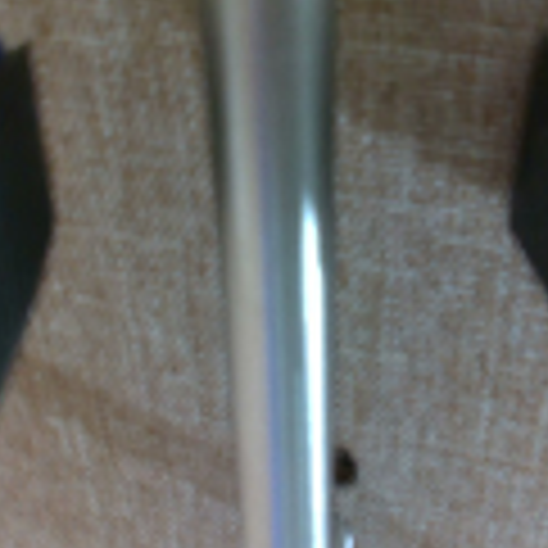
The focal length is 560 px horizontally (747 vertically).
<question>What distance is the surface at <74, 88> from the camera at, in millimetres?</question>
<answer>83 millimetres.</answer>
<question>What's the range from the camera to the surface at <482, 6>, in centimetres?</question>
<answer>6.8 centimetres.</answer>
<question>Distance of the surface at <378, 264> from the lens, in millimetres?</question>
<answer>85 millimetres.</answer>
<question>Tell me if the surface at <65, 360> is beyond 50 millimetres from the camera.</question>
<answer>Yes.</answer>
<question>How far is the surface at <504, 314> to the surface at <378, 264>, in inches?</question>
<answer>0.8 inches.</answer>
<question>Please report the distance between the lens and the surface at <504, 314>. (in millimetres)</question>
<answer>84 millimetres.</answer>
